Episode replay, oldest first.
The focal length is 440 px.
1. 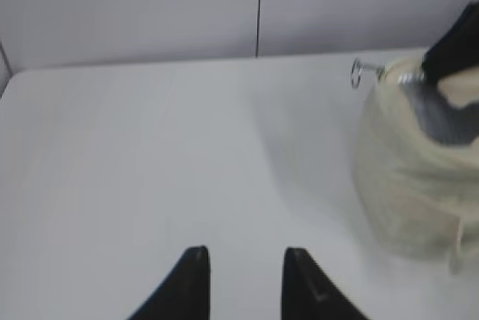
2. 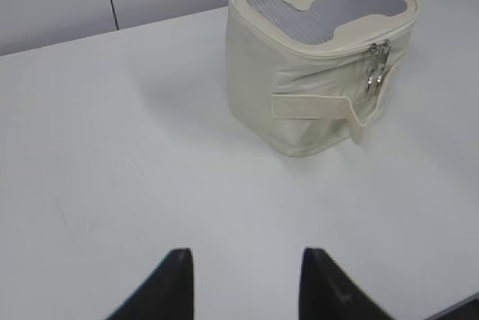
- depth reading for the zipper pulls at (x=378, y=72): 45.0 cm
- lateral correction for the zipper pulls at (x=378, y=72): right
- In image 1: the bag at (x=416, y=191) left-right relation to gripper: right
